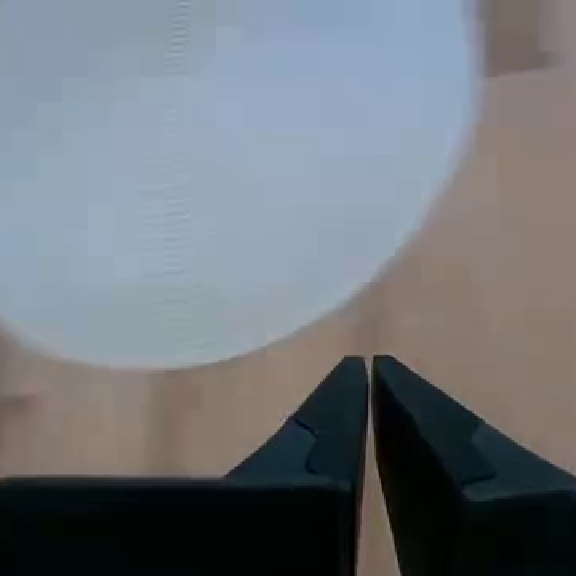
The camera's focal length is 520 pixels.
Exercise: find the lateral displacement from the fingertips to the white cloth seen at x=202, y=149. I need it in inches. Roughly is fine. left 3in
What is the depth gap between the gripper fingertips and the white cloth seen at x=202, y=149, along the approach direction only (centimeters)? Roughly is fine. 23cm
